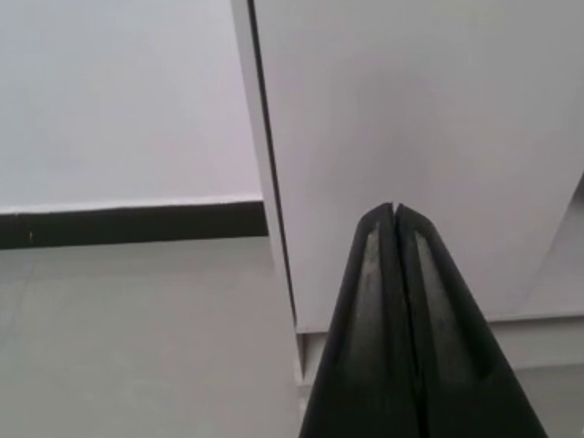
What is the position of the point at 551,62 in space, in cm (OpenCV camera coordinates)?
(14.3, -8.7, 27.3)

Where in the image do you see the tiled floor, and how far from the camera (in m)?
[54,381], 0.595 m

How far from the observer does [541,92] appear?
28.6cm

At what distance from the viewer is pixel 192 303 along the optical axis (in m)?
0.64

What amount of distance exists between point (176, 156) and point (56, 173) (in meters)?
0.14

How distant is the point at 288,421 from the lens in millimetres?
545

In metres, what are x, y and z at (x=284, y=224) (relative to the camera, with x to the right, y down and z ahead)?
(-0.004, 0.004, 0.364)

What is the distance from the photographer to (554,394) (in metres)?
0.54

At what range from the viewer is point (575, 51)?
26.7 centimetres

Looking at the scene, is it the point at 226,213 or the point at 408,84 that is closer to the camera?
the point at 408,84

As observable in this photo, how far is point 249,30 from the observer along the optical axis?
0.860ft

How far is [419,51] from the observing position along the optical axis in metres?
0.27

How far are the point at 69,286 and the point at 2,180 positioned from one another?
5.74 inches

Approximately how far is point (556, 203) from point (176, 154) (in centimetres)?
41.8

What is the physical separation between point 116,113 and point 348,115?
1.171 ft

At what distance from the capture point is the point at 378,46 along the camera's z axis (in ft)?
0.88

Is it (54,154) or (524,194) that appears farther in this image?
(54,154)
